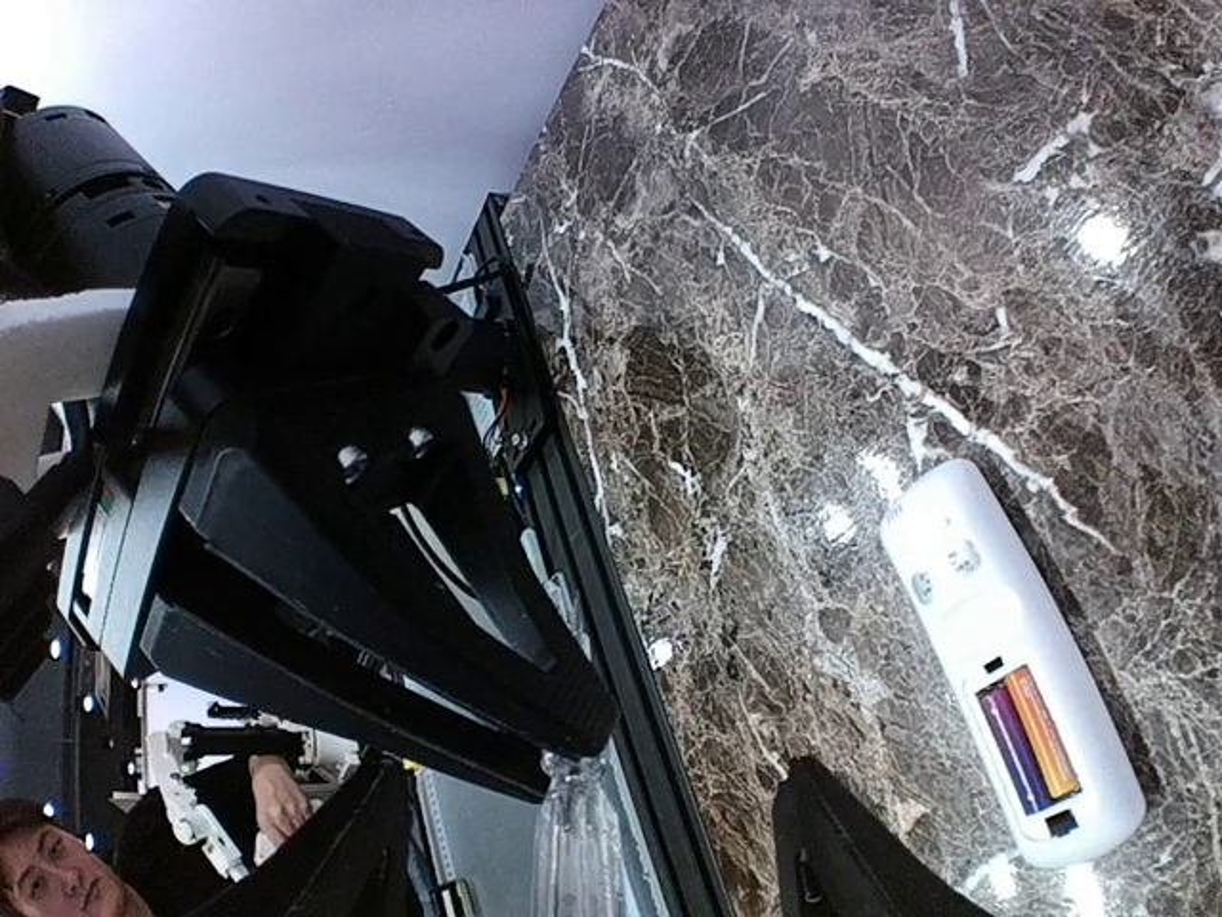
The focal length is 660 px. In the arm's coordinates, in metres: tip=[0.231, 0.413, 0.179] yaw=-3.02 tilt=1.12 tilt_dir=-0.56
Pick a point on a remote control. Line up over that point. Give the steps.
Remote control: at (1009, 660)
Going straight down, the gripper lands at: (999, 665)
Gap right in the image ≈ 0.003 m
Gap up in the image ≈ 0.002 m
Image right, in the arm's axes = (cos(yaw), sin(yaw)) = (cos(-3.02), sin(-3.02)) = (-0.993, -0.121)
Image up, in the arm's axes = (-sin(yaw), cos(yaw)) = (0.121, -0.993)
Move = gap right * image right + gap up * image up = 0.003 * (-0.993, -0.121) + 0.002 * (0.121, -0.993) = (-0.003, -0.002) m
New position = tip + move = (0.231, 0.413) + (-0.003, -0.002) = (0.228, 0.411) m
Distance to move = sqrt((-0.003)^2 + (-0.002)^2) = 0.004 m
Already lined up (within 0.02 m)? 0.004 < 0.02, so yes
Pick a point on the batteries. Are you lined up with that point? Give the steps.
Batteries: at (1032, 734)
Going straight down, the gripper lands at: (999, 665)
Gap right in the image ≈ 0.012 m
Gap up in the image ≈ -0.022 m
Image right, in the arm's axes = (cos(yaw), sin(yaw)) = (cos(-3.02), sin(-3.02)) = (-0.993, -0.121)
Image up, in the arm's axes = (-sin(yaw), cos(yaw)) = (0.121, -0.993)
Move = gap right * image right + gap up * image up = 0.012 * (-0.993, -0.121) + (-0.022) * (0.121, -0.993) = (-0.015, 0.020) m
New position = tip + move = (0.231, 0.413) + (-0.015, 0.020) = (0.216, 0.433) m
Distance to move = sqrt((-0.015)^2 + 0.020^2) = 0.025 m
Lined up (within 0.02 m)? 0.025 >= 0.02, so no
